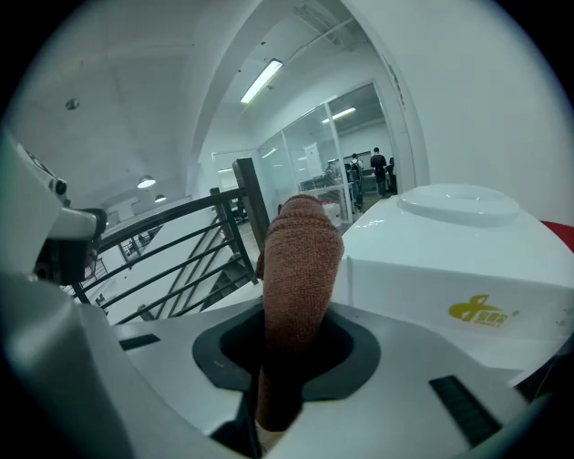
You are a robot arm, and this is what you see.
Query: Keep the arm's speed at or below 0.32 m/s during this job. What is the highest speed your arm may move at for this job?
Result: 0.32 m/s
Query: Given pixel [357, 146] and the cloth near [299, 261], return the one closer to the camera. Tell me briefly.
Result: That would be the cloth near [299, 261].
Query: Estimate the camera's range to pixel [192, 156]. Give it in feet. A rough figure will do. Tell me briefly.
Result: Looks like 8 feet.
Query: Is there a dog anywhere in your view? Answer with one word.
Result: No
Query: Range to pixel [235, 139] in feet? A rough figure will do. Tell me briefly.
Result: It's 11 feet away.
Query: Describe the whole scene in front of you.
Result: A rolled brown cloth is held upright in the gripper, next to a glossy white object with a yellow logo. Behind it are a dark metal railing and a glass-walled room with people in dark clothing. The walls and ceiling are pale, with several lights overhead.
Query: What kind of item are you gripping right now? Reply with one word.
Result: Cloth
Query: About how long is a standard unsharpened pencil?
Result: A standard unsharpened pencil is about 19 centimetres long.
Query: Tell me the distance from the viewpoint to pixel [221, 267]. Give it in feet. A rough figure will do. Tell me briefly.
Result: I'd say 4 feet.
